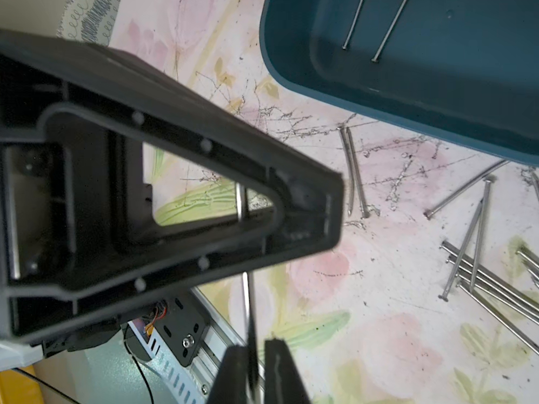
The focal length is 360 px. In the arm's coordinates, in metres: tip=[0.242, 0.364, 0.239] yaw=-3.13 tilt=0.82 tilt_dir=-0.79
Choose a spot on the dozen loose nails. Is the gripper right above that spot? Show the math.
Dozen loose nails: pixel (532, 305)
Where the gripper would land: (431, 250)
Offset right in the image ≈ 0.060 m
Offset up in the image ≈ -0.028 m
Image right, in the arm's axes = (cos(yaw), sin(yaw)) = (cos(-3.13), sin(-3.13)) = (-1.000, -0.012)
Image up, in the arm's axes = (-sin(yaw), cos(yaw)) = (0.012, -1.000)
Move = offset right · image right + offset up · image up = 0.060 · (-1.000, -0.012) + (-0.028) · (0.012, -1.000) = (-0.060, 0.027) m
Target = tip + move = (0.242, 0.364) + (-0.060, 0.027) = (0.182, 0.391) m
Length of the move = √((-0.060)² + 0.027²) = 0.066 m
Lined up (within 0.02 m)? 0.066 ≥ 0.02, so no
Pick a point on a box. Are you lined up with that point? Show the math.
Box: pixel (291, 7)
Where the gripper would land: (431, 250)
Offset right in the image ≈ -0.094 m
Offset up in the image ≈ 0.187 m
Image right, in the arm's axes = (cos(yaw), sin(yaw)) = (cos(-3.13), sin(-3.13)) = (-1.000, -0.012)
Image up, in the arm's axes = (-sin(yaw), cos(yaw)) = (0.012, -1.000)
Move = offset right · image right + offset up · image up = -0.094 · (-1.000, -0.012) + 0.187 · (0.012, -1.000) = (0.096, -0.186) m
Target = tip + move = (0.242, 0.364) + (0.096, -0.186) = (0.338, 0.178) m
Length of the move = √(0.096² + (-0.186)²) = 0.209 m
Lined up (within 0.02 m)? 0.209 ≥ 0.02, so no
